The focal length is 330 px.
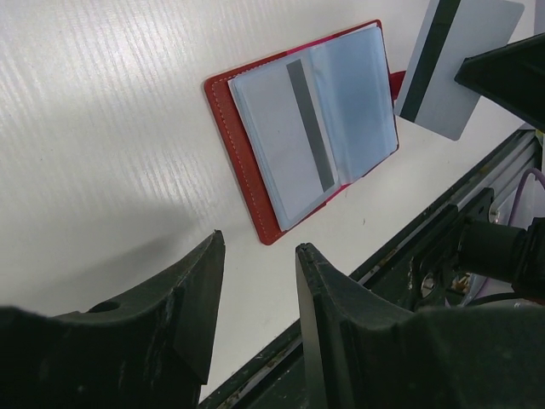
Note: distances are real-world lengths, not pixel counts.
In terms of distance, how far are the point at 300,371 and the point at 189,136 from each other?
0.643 feet

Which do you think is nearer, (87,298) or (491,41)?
(87,298)

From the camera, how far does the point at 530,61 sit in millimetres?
182

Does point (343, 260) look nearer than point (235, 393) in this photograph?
No

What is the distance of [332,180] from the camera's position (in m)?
0.23

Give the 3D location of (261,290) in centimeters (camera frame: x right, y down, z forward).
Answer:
(-0.9, 5.3, 21.7)

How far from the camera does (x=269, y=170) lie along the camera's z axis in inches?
7.70

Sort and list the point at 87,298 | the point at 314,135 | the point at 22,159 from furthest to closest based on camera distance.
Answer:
the point at 314,135, the point at 87,298, the point at 22,159

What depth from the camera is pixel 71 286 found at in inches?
5.71

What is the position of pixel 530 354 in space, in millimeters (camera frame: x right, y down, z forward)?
(24, 14, 31)

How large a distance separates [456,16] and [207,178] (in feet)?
0.59

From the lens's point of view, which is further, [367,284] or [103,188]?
[367,284]

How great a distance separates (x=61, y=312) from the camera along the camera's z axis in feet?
0.47

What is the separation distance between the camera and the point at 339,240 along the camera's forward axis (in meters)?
0.26

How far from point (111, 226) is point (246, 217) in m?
0.07

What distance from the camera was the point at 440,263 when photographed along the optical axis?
366mm

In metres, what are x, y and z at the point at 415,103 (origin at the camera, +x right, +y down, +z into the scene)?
(0.103, -0.077, 0.242)

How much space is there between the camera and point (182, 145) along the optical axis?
16.8 centimetres

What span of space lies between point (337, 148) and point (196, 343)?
0.563ft

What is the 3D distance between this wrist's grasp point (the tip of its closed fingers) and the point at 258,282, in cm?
7.1

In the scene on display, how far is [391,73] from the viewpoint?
26.5cm

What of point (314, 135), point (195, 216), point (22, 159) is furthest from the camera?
point (314, 135)

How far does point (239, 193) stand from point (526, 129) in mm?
557

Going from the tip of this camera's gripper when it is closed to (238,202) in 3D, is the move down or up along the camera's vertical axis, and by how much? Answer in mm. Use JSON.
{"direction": "up", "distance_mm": 22}

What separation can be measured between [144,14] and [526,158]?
0.59m

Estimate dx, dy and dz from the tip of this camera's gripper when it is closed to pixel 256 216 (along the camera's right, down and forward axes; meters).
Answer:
(-0.004, -0.014, 0.052)

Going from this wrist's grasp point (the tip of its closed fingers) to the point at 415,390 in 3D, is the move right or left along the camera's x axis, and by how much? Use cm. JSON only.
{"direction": "right", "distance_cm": 2.0}
